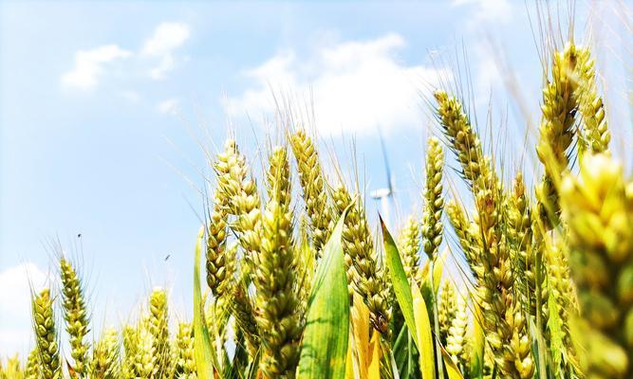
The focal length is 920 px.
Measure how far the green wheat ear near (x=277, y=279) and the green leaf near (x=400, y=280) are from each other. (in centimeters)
About 12.2 centimeters.

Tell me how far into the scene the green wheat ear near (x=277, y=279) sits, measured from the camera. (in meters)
About 0.352 meters.

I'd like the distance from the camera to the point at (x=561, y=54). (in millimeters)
About 406 millimeters.

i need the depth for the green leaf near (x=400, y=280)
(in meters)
About 0.459 meters.

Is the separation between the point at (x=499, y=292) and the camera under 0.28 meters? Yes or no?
No.

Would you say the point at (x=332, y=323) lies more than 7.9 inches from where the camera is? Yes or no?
Yes.

